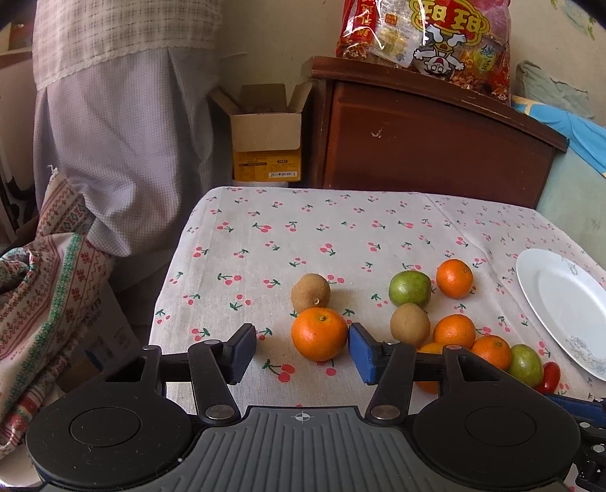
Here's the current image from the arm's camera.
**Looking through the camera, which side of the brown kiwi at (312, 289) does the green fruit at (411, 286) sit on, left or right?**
Right.

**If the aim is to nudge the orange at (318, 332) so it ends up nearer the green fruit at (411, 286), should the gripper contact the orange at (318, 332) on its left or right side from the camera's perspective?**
Left.

